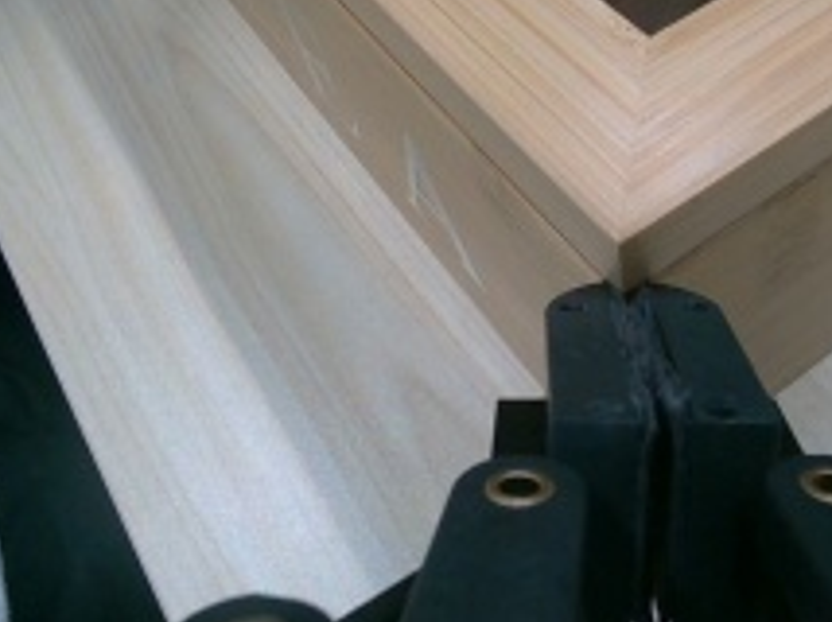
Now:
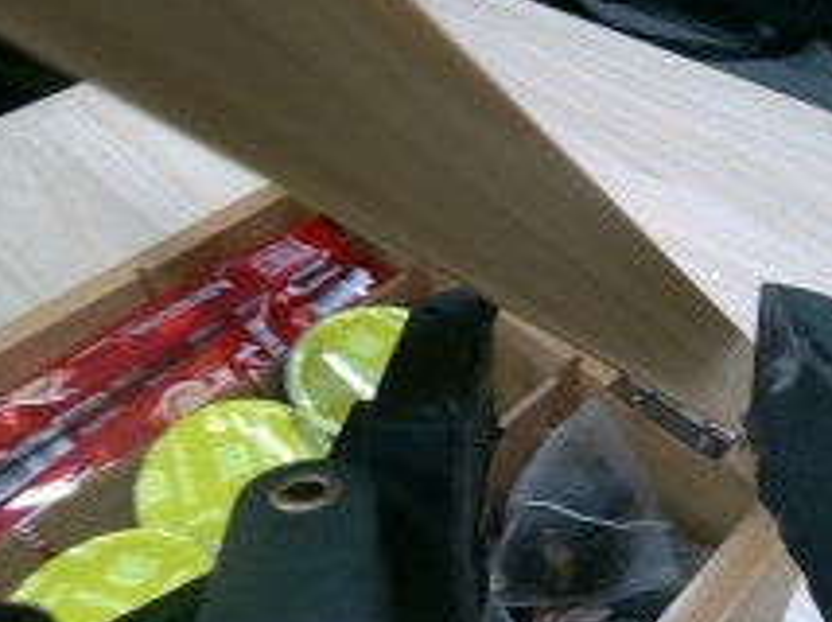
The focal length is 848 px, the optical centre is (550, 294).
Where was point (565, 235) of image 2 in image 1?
moved
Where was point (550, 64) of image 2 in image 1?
out of view
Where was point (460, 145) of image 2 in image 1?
moved
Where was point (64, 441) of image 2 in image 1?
out of view
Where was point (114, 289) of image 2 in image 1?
out of view
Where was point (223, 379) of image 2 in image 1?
out of view
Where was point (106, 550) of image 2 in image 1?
out of view
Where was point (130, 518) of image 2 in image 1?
out of view
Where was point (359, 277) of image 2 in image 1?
out of view
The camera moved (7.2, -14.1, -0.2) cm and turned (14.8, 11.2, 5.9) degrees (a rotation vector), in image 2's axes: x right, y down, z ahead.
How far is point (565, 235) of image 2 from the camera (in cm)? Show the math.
Same point in image 1: it moved, so can't triangulate
Depth ≈ 7.3 cm
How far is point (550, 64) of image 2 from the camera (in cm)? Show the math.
Same point in image 1: out of view, so can't triangulate
Depth ≈ 53.7 cm
